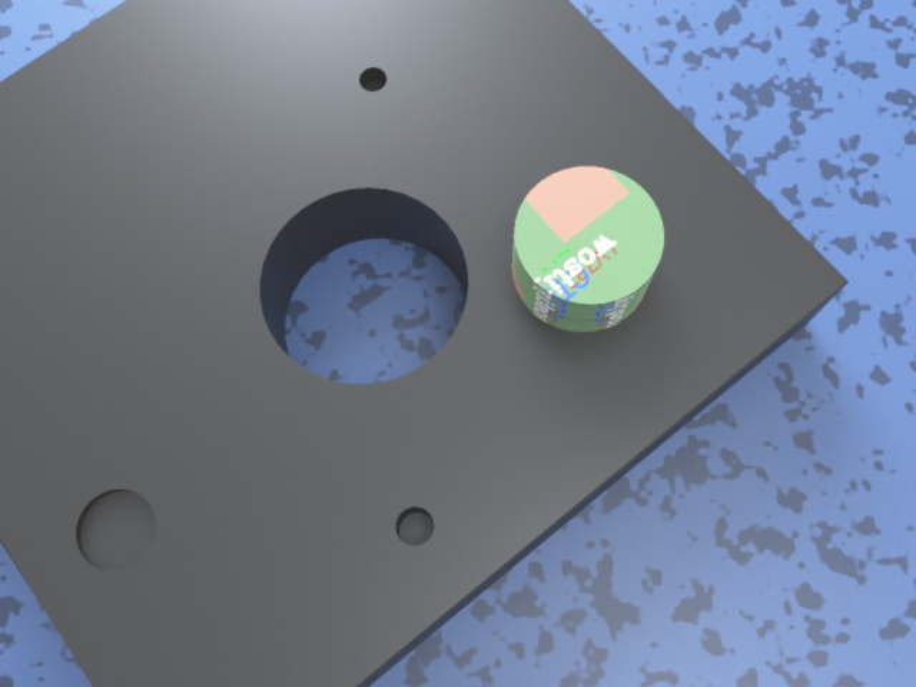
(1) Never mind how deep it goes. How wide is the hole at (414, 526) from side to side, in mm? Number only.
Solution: 9
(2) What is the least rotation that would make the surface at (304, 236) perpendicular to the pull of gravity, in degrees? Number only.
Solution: 90
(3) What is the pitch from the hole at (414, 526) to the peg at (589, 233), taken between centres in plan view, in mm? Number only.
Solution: 79
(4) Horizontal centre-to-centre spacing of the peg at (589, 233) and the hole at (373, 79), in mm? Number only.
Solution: 80
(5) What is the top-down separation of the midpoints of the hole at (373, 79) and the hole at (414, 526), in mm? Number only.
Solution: 125
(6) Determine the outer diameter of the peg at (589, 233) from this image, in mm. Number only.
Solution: 36
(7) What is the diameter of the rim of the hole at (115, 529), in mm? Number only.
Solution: 20
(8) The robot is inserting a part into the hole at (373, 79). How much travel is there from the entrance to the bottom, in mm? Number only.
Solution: 7
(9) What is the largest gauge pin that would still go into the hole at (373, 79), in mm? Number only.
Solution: 8
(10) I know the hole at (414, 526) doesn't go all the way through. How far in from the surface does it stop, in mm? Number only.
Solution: 11
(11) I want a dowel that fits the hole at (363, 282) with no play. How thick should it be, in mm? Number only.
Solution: 55
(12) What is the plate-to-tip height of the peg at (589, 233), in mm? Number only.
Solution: 22
